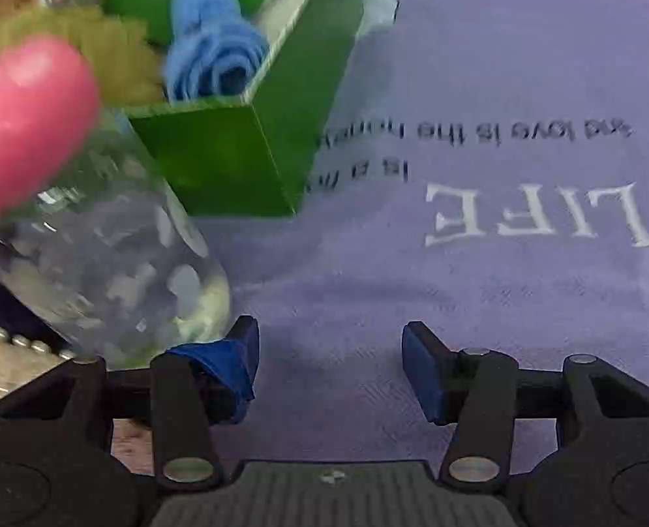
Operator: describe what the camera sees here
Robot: An open gripper over a purple cloth with upside-down printed text, with a green box holding rolled fabric, a clear rounded object and something shiny and pink on the left.
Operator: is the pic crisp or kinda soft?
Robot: a bit soft and blurry
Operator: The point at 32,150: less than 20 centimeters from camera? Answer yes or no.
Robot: Yes.
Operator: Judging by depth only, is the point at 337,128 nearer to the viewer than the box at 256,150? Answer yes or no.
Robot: No.
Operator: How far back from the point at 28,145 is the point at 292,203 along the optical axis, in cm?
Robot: 11.3 centimeters.
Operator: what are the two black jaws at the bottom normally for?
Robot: gripping and picking up objects
